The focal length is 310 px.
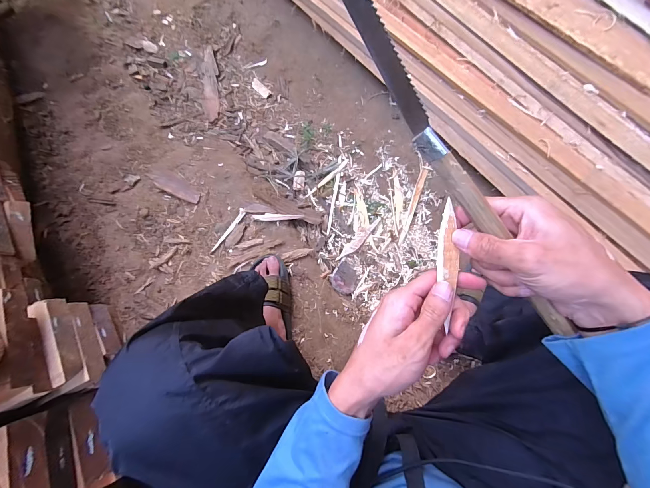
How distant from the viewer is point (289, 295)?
732mm

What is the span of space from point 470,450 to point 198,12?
140.3 centimetres

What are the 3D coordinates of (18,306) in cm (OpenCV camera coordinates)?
(-38.4, 7.8, 39.2)

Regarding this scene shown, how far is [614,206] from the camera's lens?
1.712 ft

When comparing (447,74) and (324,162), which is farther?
(324,162)

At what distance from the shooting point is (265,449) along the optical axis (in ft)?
1.04

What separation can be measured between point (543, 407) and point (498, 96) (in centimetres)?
53.5

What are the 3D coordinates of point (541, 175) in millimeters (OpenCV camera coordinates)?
(413, -131, 586)

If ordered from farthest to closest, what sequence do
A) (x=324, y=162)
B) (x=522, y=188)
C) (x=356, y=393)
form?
(x=324, y=162)
(x=522, y=188)
(x=356, y=393)

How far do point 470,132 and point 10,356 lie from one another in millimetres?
811

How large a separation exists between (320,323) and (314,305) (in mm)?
44

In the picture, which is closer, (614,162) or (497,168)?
(614,162)

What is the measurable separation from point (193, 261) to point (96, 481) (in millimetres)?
470

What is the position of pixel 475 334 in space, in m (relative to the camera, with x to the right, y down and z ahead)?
(0.272, 0.164, 0.558)

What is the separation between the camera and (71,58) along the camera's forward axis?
3.326ft

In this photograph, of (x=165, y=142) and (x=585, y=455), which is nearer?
(x=585, y=455)

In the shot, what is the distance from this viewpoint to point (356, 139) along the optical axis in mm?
891

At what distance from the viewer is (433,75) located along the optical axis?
665 mm

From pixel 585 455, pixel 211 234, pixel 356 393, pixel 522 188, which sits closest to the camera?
pixel 356 393

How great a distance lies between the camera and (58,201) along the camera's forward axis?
85.7cm

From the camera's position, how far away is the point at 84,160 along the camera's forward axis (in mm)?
891

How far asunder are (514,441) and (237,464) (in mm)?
324

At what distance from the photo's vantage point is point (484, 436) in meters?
0.39
